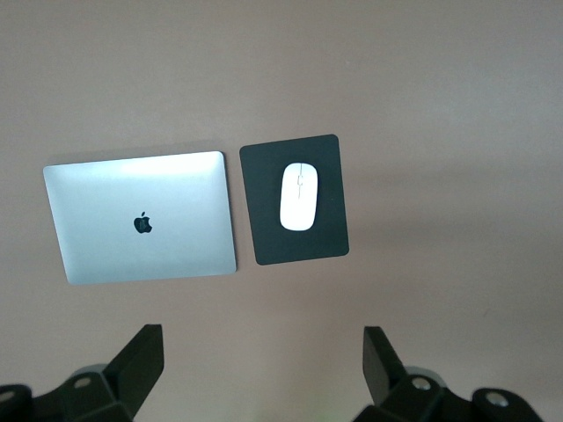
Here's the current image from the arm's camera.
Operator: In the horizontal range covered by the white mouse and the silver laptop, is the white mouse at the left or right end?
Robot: Right.
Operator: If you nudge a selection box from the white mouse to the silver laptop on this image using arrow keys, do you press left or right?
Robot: Left.
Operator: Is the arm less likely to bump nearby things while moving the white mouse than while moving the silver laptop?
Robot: Yes.
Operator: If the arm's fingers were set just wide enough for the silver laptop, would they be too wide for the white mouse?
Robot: Yes.
